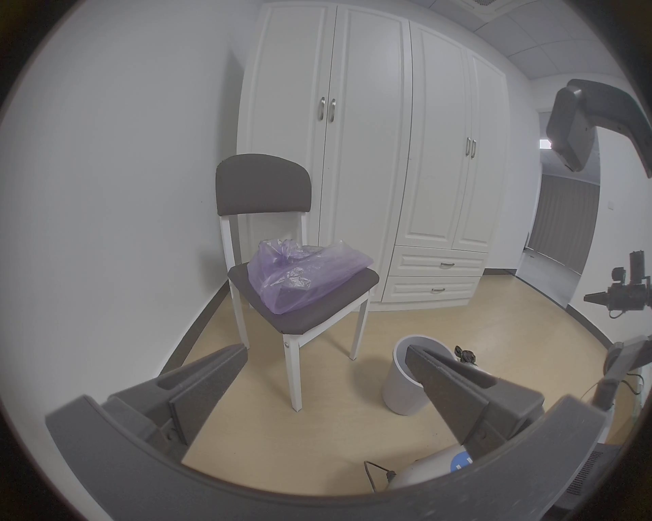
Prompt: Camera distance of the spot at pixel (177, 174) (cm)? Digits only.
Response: 55.2

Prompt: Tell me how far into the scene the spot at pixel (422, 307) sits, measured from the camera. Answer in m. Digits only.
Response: 1.093

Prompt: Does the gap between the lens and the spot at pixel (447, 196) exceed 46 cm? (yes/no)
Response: yes

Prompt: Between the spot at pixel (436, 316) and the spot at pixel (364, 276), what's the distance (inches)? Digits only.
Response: 33.8

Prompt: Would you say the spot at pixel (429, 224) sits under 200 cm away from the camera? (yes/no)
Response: yes

